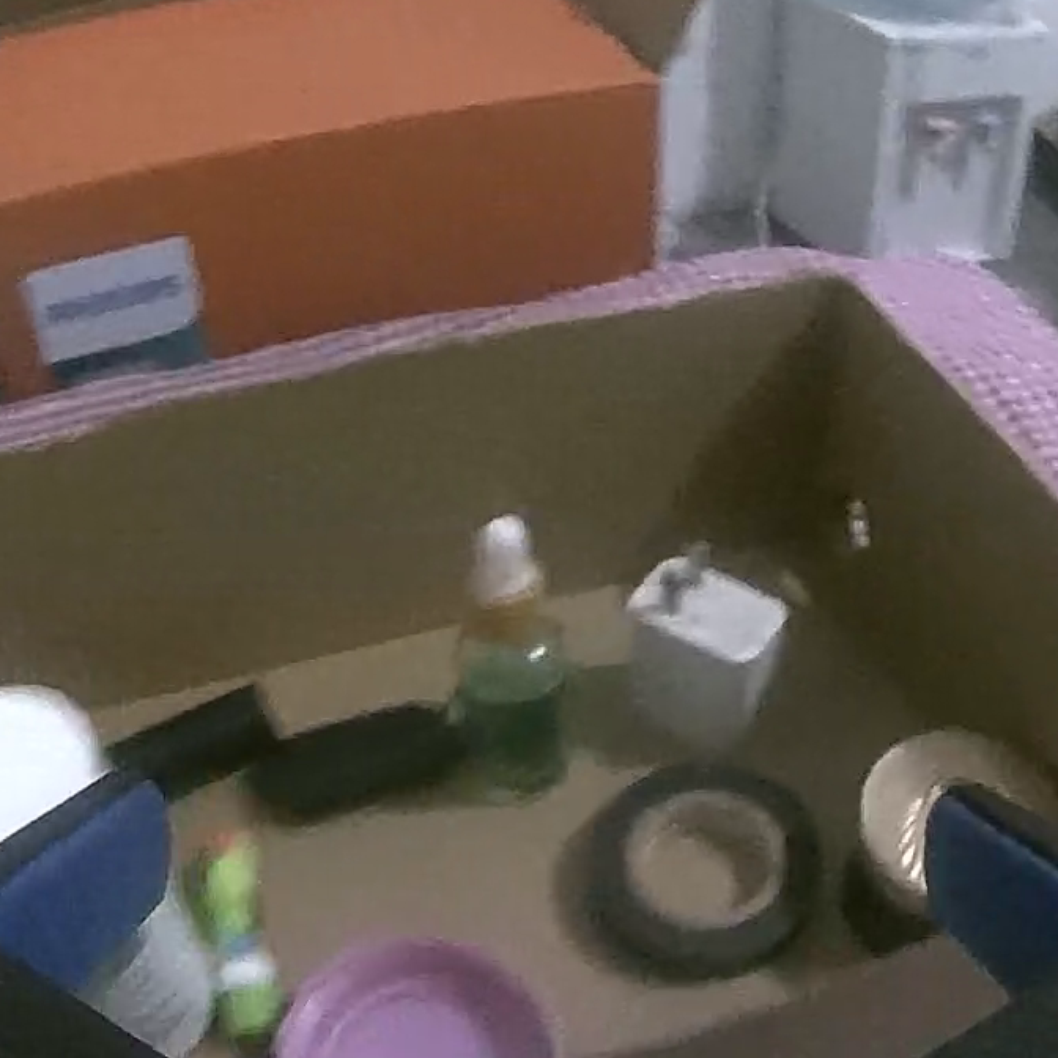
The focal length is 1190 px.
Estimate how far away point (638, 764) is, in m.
0.357
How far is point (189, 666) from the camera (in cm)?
37.9
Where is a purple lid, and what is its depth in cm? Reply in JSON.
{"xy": [411, 1025], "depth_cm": 28.5}
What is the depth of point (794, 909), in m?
0.303
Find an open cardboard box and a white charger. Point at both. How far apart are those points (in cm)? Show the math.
Open cardboard box: at (293, 565), depth ≈ 36.9 cm
White charger: at (701, 651), depth ≈ 33.2 cm
Difference across the image ≈ 12.6 cm
Depth difference = 36.9 − 33.2 = 3.7 cm
Distance = √(difference across the image² + depth difference²) = √(12.6² + 3.7²) = 13.1 cm
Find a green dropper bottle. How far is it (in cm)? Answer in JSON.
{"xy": [510, 690], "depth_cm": 31.7}
